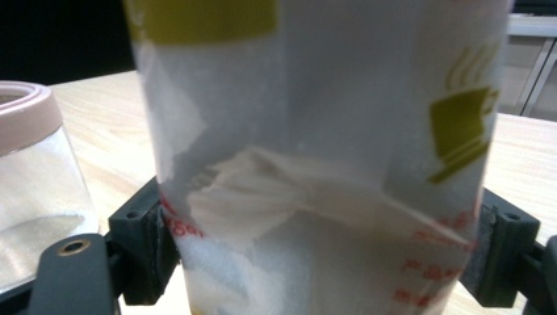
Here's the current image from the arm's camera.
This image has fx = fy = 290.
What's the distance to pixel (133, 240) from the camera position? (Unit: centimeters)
About 6.5cm.
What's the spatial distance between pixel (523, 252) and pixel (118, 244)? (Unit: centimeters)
About 9.4cm.
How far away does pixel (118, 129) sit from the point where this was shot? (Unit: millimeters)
About 355mm.
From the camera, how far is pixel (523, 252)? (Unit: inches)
About 2.6in.
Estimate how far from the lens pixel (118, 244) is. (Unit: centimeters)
About 6.5cm.
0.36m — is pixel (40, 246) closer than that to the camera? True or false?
True.
